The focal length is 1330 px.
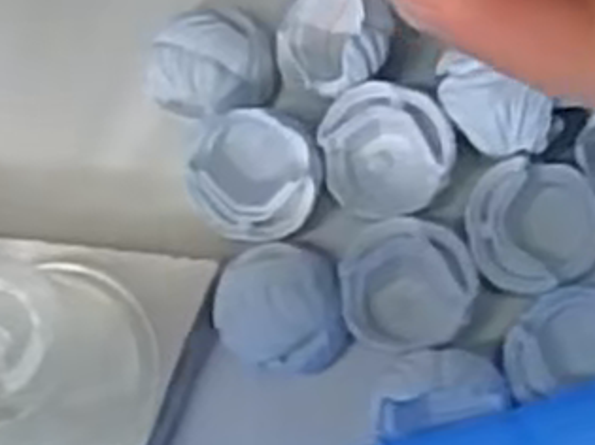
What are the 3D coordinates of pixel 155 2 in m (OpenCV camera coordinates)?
(-0.027, -0.042, 0.264)

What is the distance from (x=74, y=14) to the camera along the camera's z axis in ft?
0.877

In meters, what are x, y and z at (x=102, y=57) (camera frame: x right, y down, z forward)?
(-0.037, -0.032, 0.264)

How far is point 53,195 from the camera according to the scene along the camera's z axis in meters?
0.253

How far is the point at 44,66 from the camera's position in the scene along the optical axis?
0.266m

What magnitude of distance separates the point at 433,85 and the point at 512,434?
3.26 inches

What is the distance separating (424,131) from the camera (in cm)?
23.4

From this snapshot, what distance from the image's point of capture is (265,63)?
25.2cm

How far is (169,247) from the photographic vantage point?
24.3cm

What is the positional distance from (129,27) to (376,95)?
0.184 feet

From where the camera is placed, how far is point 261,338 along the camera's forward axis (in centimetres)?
23.3

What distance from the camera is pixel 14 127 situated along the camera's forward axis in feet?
0.859

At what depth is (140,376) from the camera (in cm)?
23.4

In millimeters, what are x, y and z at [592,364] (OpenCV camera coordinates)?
(52, 25, 231)

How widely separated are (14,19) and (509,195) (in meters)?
0.106
